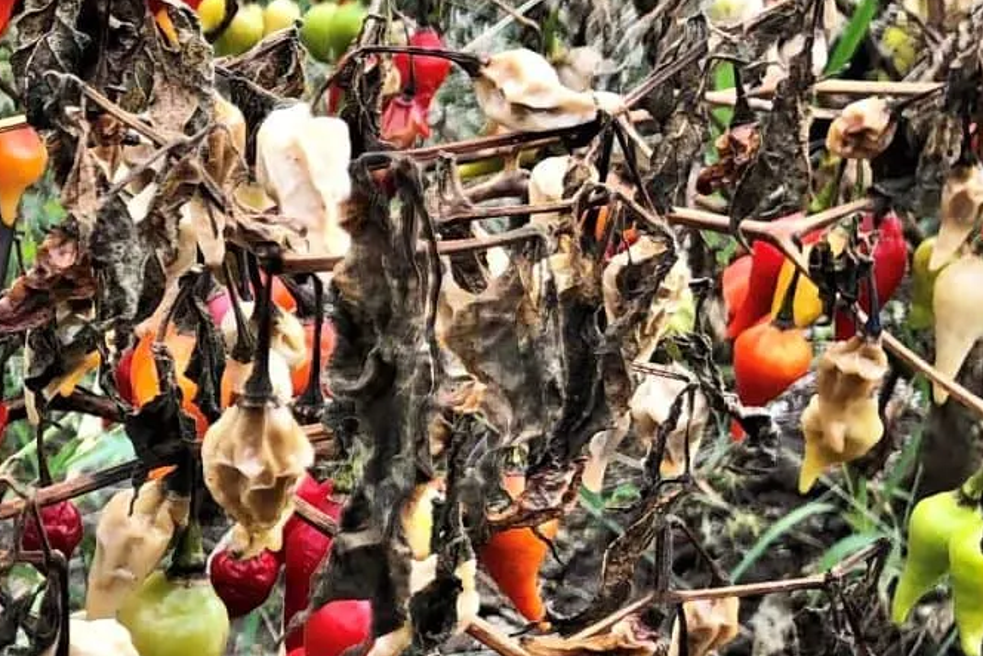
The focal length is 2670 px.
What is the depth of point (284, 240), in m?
0.34
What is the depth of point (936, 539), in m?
0.45
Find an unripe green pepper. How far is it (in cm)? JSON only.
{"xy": [931, 545], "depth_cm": 45.0}
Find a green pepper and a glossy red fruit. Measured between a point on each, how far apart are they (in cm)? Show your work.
Green pepper: pixel (178, 622), depth ≈ 36.0 cm
Glossy red fruit: pixel (304, 553), depth ≈ 38.5 cm
Difference across the image ≈ 1.8 cm
Depth difference = 38.5 − 36.0 = 2.5 cm
Straight-line distance = √(difference across the image² + depth difference²) = √(1.8² + 2.5²) = 3.1 cm
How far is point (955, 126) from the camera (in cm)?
40.5
